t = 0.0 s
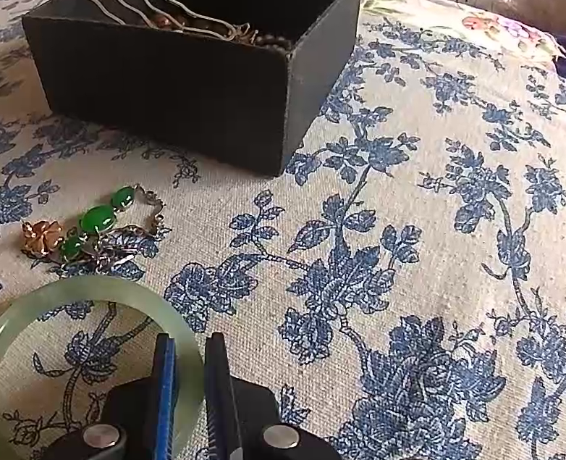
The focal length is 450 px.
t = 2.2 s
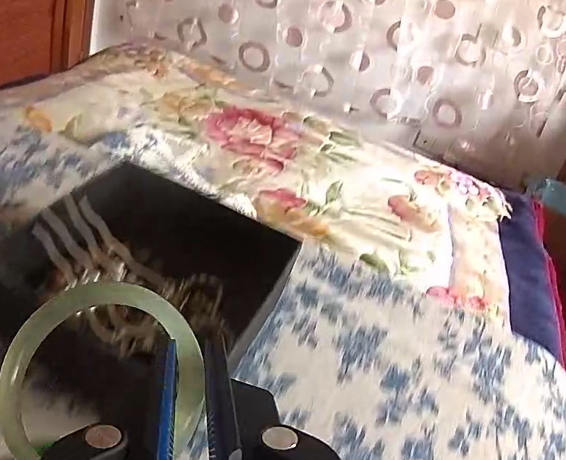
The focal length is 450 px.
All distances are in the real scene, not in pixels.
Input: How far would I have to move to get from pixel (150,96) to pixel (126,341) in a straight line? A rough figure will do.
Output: Around 1.08 m.
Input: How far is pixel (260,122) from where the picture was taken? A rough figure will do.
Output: Around 1.22 m.
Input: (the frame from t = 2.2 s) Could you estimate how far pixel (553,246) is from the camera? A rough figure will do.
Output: Around 1.57 m.
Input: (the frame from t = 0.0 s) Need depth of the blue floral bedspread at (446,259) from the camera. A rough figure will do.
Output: Around 0.16 m.
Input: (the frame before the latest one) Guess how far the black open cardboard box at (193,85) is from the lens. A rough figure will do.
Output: Around 0.16 m.
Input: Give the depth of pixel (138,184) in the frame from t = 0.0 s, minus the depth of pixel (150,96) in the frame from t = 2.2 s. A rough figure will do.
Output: -0.99 m.
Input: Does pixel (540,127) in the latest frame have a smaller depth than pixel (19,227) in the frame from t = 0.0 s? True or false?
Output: False.
